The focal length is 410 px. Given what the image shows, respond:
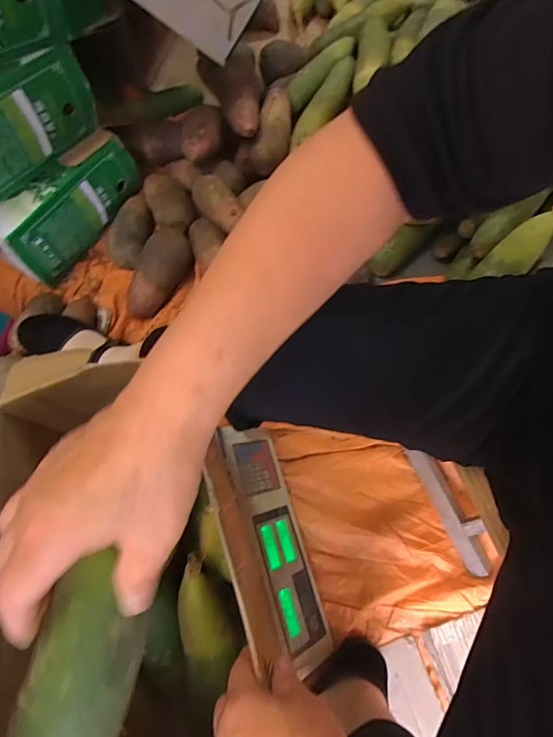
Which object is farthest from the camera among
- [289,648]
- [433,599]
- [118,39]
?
[118,39]

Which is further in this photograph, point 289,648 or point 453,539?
point 453,539

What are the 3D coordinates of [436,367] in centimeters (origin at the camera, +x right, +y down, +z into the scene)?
(13.8, -0.1, 35.6)

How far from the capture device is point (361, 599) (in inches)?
23.29

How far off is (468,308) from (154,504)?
0.959 feet

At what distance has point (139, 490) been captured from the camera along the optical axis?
18.1cm

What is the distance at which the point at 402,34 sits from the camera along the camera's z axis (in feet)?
2.50

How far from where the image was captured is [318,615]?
0.58 meters

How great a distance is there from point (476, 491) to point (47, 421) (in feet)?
1.45

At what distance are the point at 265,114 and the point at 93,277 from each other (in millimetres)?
431

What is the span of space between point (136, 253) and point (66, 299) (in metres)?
0.17

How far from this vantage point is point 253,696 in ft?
0.77

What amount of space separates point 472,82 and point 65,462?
9.75 inches

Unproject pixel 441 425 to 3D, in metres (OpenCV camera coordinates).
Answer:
(0.146, 0.050, 0.363)

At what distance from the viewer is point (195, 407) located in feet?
0.61

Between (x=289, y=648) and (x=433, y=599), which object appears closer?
(x=289, y=648)

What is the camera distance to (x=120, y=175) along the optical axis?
0.73m

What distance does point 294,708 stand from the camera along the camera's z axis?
0.23m

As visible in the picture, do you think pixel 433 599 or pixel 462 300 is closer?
pixel 462 300

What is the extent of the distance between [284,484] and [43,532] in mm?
496

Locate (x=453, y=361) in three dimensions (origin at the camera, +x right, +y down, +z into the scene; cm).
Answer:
(15.1, -0.6, 35.1)

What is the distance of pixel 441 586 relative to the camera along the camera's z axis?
1.975ft

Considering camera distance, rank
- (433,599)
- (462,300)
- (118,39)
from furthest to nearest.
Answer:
(118,39)
(433,599)
(462,300)
